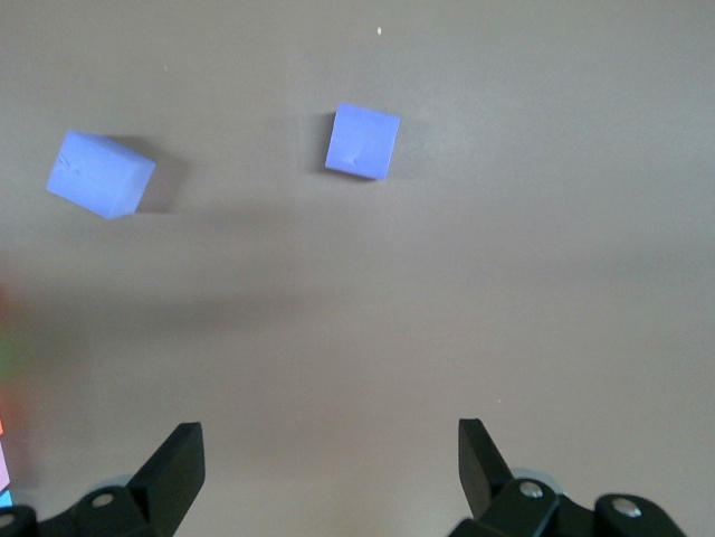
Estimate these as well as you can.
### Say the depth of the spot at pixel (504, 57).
45.5cm

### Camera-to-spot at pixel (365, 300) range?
50.3cm

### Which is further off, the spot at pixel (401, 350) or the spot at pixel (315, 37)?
the spot at pixel (401, 350)

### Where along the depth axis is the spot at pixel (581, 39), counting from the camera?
45.7cm

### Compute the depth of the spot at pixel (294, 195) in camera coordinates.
47.0cm

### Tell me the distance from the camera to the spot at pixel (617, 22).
45.6cm

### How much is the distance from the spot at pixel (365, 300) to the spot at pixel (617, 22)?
40.3cm

